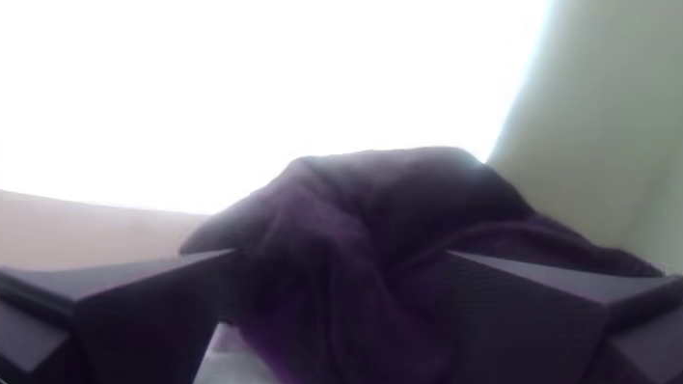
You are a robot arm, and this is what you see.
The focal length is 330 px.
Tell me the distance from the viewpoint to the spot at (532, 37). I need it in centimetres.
50.9 centimetres
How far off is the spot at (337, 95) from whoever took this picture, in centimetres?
57.2 centimetres
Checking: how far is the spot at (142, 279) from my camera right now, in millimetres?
58 millimetres
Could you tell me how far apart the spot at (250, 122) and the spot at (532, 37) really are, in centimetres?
56.7 centimetres
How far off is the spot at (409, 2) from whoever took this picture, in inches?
18.8 inches
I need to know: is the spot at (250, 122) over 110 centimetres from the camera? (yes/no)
No
